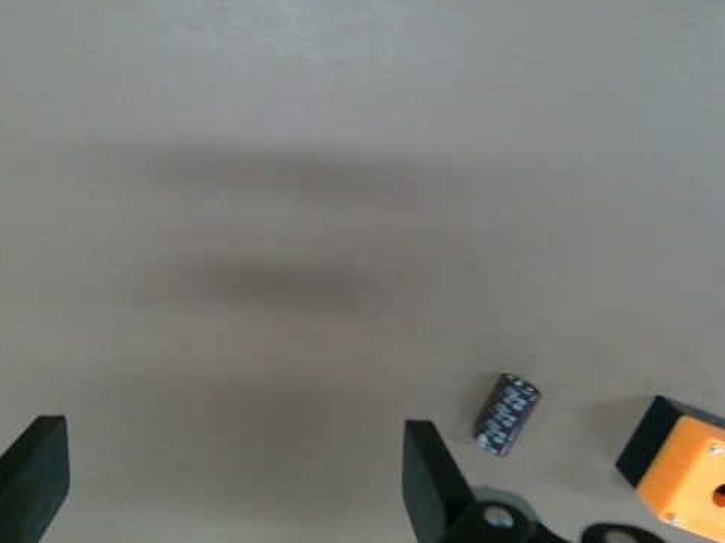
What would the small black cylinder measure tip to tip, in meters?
0.067
